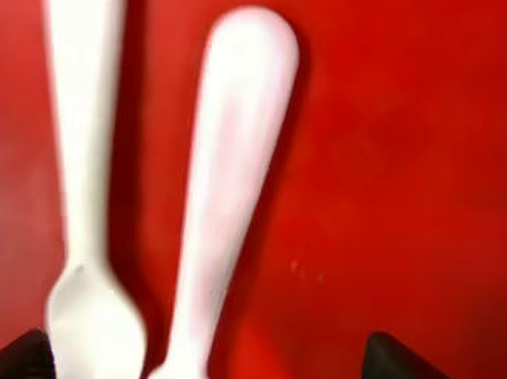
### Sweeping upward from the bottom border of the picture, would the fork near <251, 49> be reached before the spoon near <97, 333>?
no

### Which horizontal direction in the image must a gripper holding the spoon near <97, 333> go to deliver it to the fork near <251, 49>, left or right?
right

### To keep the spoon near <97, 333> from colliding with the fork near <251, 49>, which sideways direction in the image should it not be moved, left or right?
right

